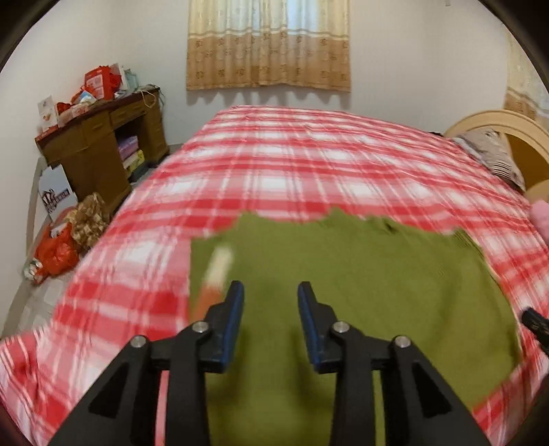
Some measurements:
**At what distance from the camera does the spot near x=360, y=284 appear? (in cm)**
20.0

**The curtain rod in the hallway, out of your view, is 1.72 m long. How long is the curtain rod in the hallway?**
The curtain rod in the hallway is 1.72 m long.

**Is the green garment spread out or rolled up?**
Spread out

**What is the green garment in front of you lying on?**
The green garment is lying on a bed with a red and white plaid cover.

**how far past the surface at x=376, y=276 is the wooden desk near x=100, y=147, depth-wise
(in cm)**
75.5

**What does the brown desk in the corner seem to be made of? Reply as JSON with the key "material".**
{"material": "wood"}

